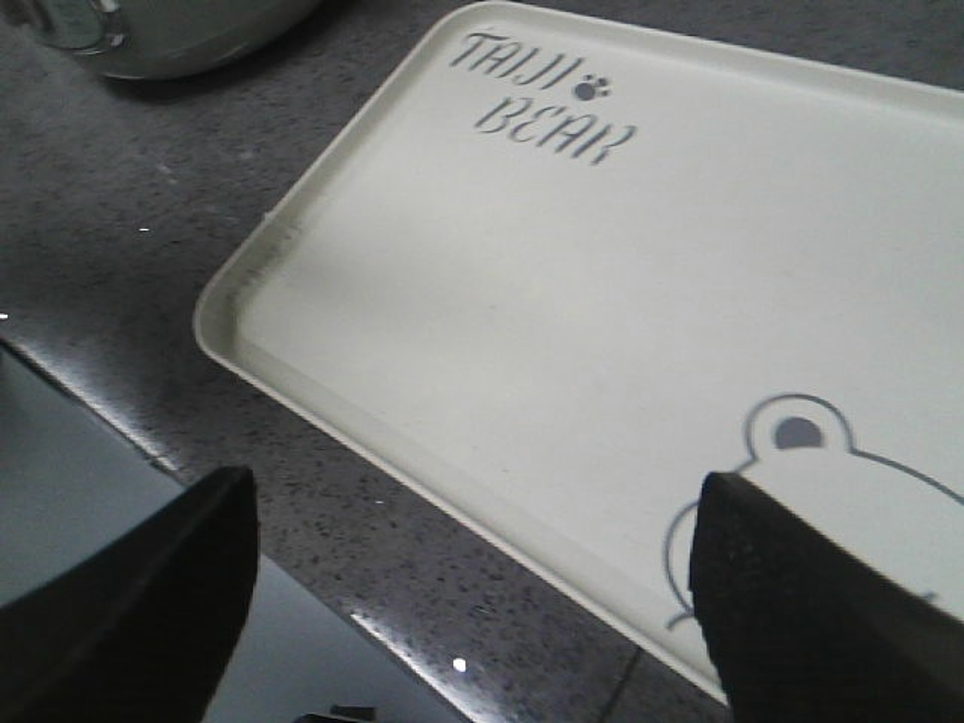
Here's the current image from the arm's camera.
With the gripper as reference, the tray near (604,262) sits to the right.
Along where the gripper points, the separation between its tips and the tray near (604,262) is 8.7 in.
